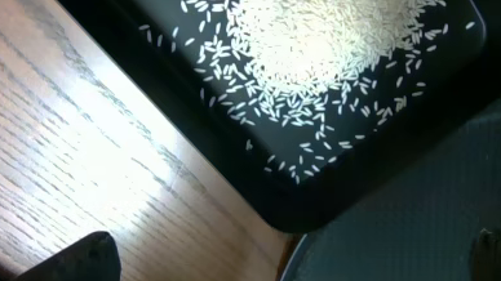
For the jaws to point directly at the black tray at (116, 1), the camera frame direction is up.
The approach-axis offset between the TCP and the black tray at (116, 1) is 0.160 metres.
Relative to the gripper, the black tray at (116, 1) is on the left.
